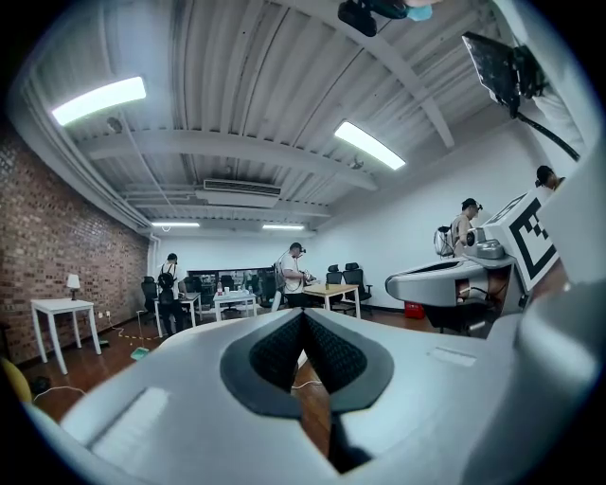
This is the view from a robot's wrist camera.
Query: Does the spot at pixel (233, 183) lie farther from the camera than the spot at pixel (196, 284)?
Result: No
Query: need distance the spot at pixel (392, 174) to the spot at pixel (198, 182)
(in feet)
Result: 12.8ft
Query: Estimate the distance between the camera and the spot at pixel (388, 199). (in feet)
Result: 8.8ft
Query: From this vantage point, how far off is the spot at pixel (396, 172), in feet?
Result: 8.0ft
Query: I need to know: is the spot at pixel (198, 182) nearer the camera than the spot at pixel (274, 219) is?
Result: Yes
